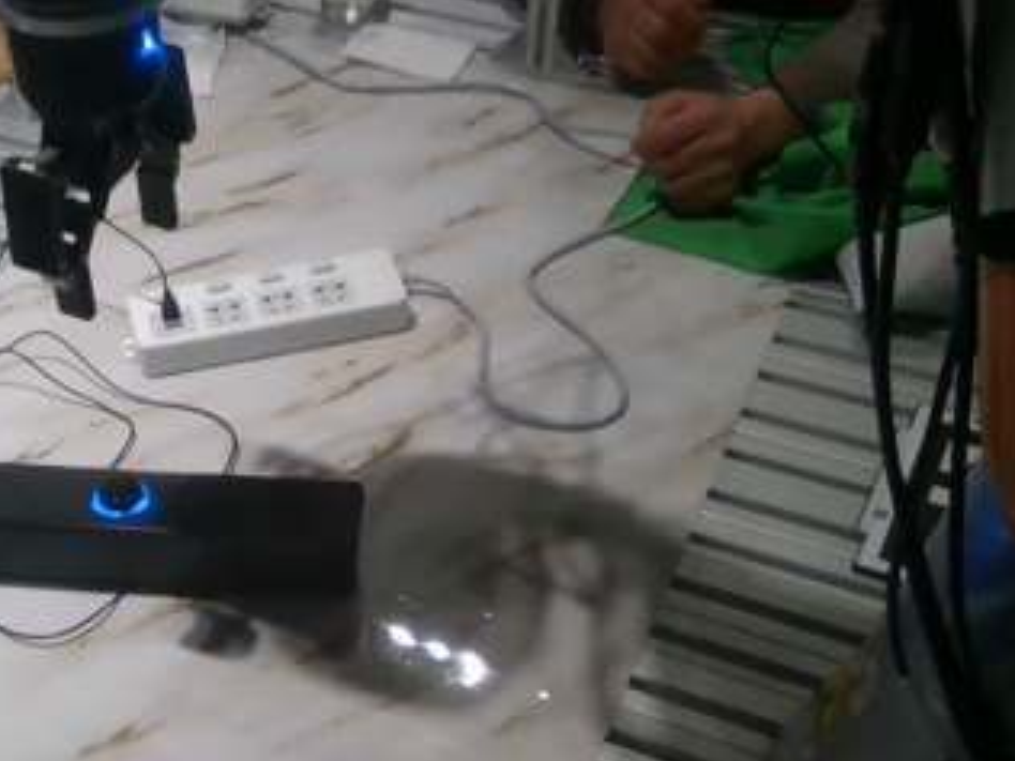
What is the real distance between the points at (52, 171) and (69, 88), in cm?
4.0
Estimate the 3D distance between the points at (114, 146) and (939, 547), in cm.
45.3
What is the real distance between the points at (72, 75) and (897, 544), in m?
0.461
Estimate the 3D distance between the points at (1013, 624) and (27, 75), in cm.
53.4
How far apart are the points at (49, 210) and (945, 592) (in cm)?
47.0
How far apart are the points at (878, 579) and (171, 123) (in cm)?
45.7
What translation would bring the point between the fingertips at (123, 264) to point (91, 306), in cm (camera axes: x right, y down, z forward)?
-1.2, 3.1, -3.8
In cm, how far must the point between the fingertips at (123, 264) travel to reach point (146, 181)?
5.1
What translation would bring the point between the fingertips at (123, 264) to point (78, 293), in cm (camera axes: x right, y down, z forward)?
-1.8, 2.5, -4.6
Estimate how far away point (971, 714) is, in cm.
67.5
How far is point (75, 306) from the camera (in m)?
0.799
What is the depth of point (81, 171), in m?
0.758
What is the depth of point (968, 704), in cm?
67.5
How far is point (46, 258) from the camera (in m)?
0.756
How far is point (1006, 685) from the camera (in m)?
0.666
